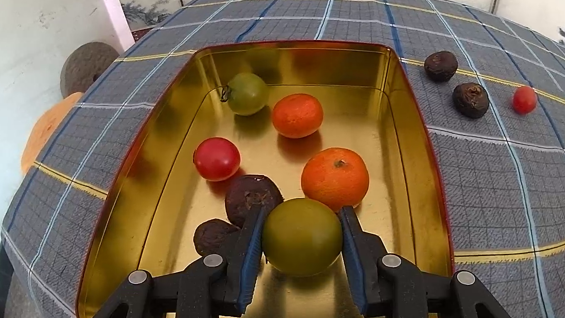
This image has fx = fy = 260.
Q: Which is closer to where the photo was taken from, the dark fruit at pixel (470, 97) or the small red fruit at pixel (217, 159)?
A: The small red fruit.
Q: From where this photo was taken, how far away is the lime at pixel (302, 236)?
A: 9.4 cm.
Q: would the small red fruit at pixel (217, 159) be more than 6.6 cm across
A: No.
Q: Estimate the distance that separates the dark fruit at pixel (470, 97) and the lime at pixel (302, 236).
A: 20.1 cm.
